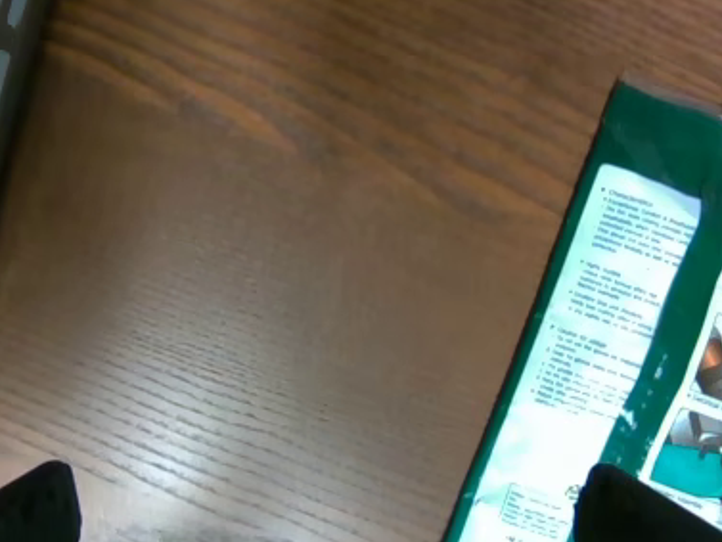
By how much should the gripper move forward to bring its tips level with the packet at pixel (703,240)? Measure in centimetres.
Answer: 20 cm.
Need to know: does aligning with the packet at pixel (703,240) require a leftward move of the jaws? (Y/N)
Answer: N.
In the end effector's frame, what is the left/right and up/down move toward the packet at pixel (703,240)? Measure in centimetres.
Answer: Right by 18 cm, then down by 4 cm.
